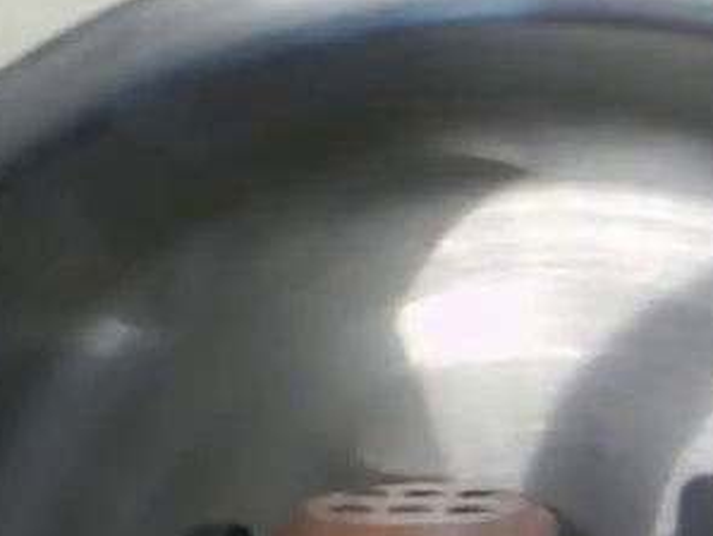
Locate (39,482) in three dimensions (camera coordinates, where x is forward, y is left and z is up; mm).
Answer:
(142, 37, -25)

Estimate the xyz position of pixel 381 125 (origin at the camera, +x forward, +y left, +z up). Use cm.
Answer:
(12.6, -0.3, 1.5)

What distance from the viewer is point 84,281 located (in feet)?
0.430

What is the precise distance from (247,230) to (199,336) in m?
0.014

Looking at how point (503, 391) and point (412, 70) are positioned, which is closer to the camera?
point (412, 70)

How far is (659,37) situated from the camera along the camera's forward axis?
105 mm

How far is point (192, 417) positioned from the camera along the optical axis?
0.143m

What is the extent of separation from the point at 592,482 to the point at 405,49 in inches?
2.23

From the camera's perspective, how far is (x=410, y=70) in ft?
0.377

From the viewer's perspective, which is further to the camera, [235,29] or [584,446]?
[584,446]

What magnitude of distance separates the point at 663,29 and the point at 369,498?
0.059m

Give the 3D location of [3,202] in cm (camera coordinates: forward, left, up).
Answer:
(11.3, 3.3, 0.6)

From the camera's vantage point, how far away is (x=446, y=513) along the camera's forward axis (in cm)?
11.8

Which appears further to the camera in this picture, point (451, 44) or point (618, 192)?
point (618, 192)

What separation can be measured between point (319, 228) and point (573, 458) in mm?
40

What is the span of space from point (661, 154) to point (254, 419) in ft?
0.187

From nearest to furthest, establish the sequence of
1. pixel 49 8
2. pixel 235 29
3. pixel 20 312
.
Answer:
pixel 235 29 < pixel 20 312 < pixel 49 8

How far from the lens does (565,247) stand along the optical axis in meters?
0.136

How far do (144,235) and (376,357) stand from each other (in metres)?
0.031

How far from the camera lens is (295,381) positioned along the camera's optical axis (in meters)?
0.142

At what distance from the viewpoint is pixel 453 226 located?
0.138 meters

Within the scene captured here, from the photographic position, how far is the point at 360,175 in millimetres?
134

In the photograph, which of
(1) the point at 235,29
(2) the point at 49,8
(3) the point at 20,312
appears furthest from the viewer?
(2) the point at 49,8
